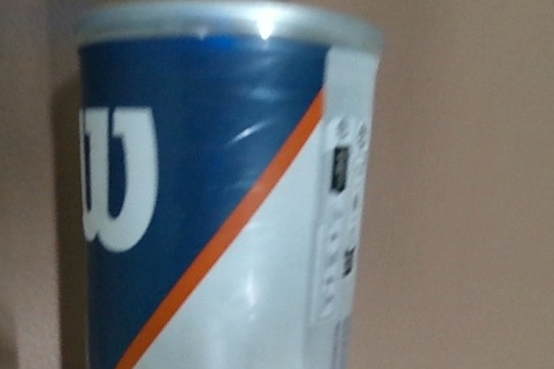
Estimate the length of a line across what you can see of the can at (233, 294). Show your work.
Real span: about 7.2 cm
Endpoints: (88, 294), (353, 294)
Span in the image = 353 - 88 = 265 px
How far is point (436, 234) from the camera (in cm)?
21.1
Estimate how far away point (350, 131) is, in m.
0.131
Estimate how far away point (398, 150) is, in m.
0.197
